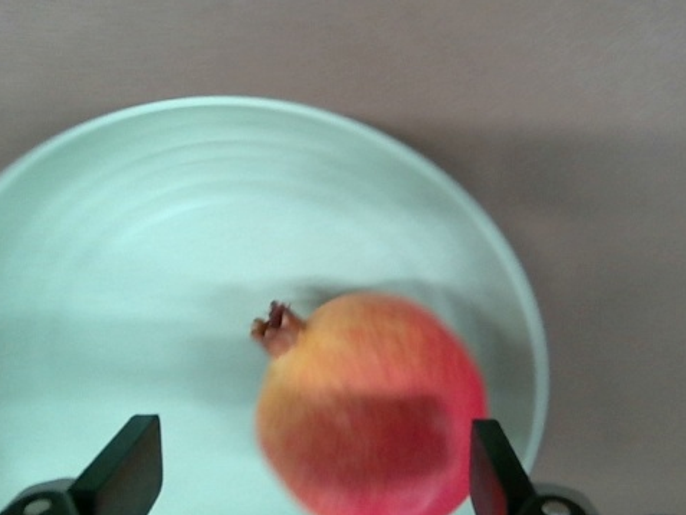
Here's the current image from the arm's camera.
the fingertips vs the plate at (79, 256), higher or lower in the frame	lower
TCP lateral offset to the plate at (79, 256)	left: 4 inches
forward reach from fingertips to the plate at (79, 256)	2 inches
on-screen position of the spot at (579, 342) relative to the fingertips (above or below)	above
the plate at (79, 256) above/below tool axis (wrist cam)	up: 2 inches
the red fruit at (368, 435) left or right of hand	right
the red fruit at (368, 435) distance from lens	7 inches
